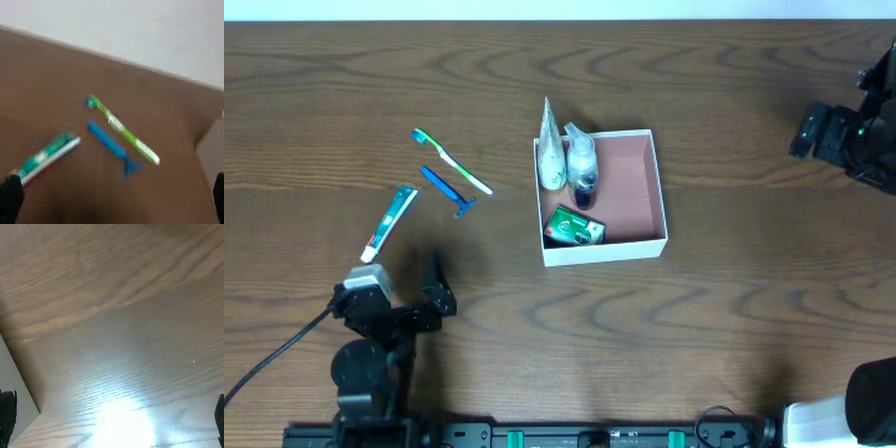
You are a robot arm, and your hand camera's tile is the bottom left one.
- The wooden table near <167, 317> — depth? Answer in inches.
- 11.7 inches
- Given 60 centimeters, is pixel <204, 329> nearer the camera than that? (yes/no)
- Yes
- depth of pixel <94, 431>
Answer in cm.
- 33.7 centimeters
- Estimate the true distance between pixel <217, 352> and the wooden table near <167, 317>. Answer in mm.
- 89 millimeters
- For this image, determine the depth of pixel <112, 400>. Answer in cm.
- 32.6 centimeters
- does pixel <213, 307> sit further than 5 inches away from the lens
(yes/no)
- Yes
